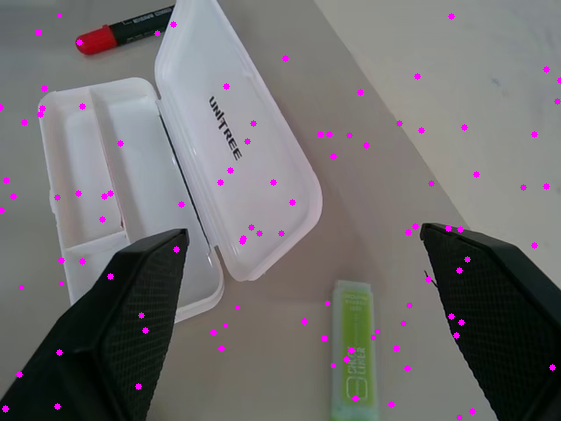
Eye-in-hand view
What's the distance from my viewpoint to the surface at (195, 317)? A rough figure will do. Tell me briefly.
I'd estimate 21cm.

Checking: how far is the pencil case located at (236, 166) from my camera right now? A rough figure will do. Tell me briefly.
Roughly 20cm.

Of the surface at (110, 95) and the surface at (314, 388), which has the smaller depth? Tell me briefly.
The surface at (314, 388), it seems.

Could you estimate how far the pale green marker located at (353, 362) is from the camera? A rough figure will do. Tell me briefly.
I'd estimate 19cm.

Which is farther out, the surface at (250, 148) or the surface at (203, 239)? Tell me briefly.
The surface at (203, 239) is further away.

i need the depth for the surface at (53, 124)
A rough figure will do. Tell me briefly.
Roughly 26cm from the viewpoint.

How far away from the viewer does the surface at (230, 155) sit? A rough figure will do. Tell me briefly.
21cm, roughly.

